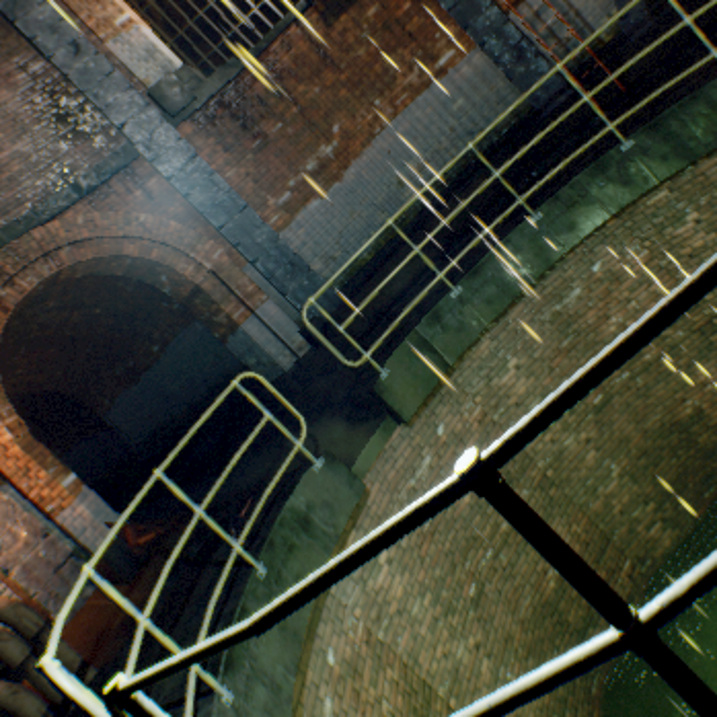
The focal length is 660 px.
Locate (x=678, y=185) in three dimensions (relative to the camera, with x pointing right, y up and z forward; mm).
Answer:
(4030, 2172, 7727)

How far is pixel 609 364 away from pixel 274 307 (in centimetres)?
1028

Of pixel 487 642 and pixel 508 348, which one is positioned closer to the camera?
pixel 487 642

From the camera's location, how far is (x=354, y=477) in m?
7.76

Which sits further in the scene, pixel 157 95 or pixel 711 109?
pixel 157 95

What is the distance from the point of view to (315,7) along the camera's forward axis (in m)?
10.7

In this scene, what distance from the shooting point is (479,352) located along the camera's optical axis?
897 cm

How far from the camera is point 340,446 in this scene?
28.1ft

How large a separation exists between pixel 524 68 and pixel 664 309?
1045 cm

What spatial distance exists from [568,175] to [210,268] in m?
5.97

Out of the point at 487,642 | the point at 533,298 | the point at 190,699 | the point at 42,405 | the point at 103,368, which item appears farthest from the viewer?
the point at 42,405

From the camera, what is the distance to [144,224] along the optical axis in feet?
35.1

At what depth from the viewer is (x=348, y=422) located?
894cm

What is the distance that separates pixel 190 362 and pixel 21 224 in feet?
18.2

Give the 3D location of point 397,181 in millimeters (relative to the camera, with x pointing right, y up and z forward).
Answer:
(715, 3247, 11544)

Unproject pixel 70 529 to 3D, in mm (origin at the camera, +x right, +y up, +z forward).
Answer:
(-3563, -2017, 9068)

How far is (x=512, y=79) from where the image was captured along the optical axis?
34.2ft

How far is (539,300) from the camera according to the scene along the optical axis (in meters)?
8.96

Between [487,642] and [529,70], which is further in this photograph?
[529,70]

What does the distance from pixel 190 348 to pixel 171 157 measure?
4792 mm

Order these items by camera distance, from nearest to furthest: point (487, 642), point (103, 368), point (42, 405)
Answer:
point (487, 642), point (103, 368), point (42, 405)

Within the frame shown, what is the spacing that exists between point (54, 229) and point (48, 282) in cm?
84

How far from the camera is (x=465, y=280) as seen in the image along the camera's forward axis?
27.9 ft
